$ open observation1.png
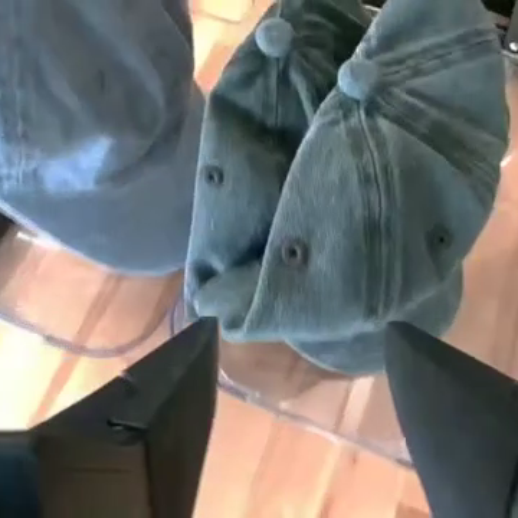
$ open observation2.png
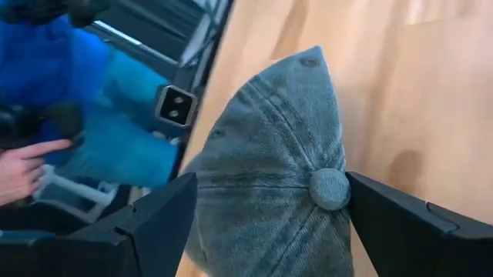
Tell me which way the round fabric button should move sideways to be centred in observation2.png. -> left
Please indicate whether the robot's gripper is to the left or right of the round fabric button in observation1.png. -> left
